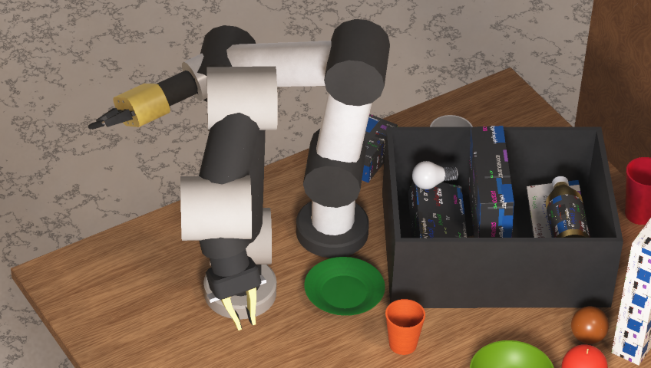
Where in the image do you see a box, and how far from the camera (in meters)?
[490,183], 3.613 meters

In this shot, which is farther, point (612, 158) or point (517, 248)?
point (612, 158)

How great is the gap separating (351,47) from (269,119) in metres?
0.35

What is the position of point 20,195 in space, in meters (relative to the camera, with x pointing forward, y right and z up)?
(5.060, -0.761, -0.030)

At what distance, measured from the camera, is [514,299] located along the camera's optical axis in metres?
3.65

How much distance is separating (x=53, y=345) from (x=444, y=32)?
4.970 ft

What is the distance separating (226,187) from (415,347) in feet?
2.05

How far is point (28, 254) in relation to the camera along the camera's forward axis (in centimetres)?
491.5

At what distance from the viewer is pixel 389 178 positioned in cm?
367.5

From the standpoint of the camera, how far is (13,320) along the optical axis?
15.605 feet

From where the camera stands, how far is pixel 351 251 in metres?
3.74

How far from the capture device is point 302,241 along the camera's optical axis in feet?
12.30

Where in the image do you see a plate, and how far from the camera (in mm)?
(344,286), 3686 mm

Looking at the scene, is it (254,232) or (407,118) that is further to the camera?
(407,118)

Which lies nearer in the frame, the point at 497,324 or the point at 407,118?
the point at 497,324

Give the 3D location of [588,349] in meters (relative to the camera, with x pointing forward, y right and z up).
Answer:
(3.485, 0.452, -0.284)

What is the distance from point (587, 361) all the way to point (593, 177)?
447 mm

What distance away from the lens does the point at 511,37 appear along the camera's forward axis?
556.4 cm

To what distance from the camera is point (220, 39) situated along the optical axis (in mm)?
3712
